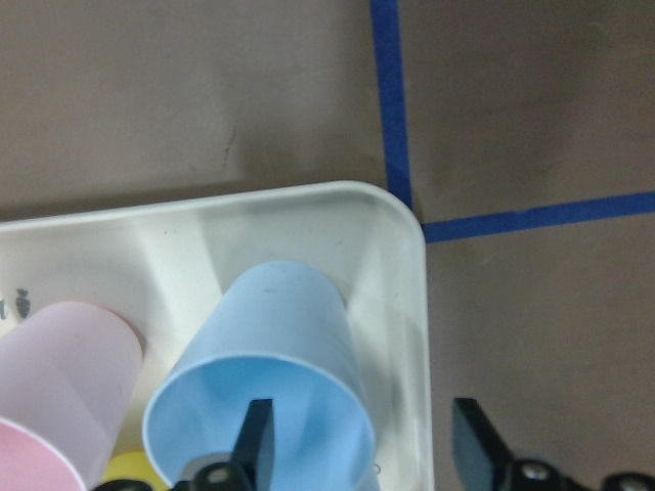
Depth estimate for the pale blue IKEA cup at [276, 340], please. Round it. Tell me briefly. Somewhere near 6 inches.
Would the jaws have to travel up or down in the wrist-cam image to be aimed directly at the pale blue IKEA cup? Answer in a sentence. Shift up, then it points at the pale blue IKEA cup.
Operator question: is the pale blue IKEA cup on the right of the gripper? no
